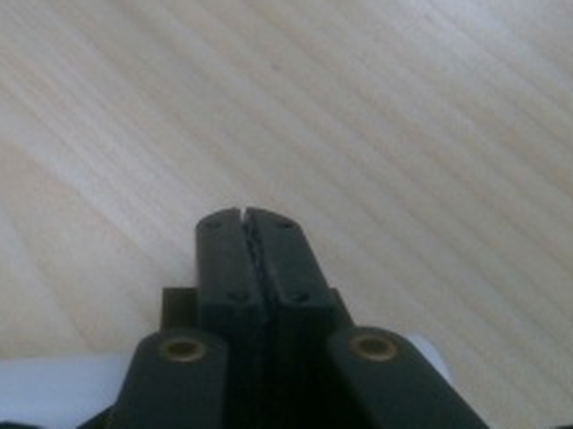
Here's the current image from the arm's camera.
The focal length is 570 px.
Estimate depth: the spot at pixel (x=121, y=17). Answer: 5.8 inches
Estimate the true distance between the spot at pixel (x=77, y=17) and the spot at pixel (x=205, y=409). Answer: 4.8 inches
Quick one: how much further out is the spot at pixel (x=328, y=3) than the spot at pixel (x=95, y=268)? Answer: 1.6 inches
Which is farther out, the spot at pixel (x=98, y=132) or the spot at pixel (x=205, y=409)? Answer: The spot at pixel (x=98, y=132)
